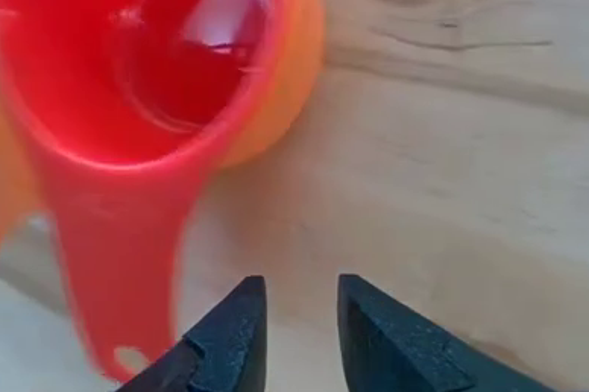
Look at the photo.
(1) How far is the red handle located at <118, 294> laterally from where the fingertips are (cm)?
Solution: 4.7 cm to the left to line up with the red handle located at <118, 294>.
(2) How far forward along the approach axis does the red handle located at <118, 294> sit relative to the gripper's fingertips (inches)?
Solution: Around 0.6 in to go.
